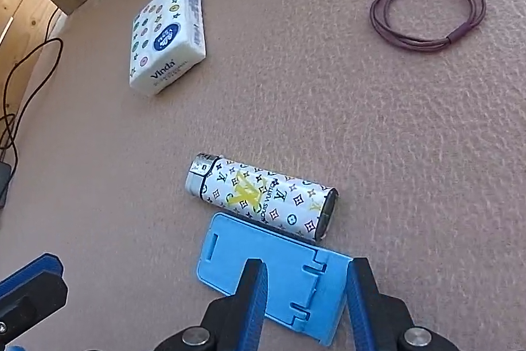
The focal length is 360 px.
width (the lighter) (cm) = 2.3
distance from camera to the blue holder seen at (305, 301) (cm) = 13.7
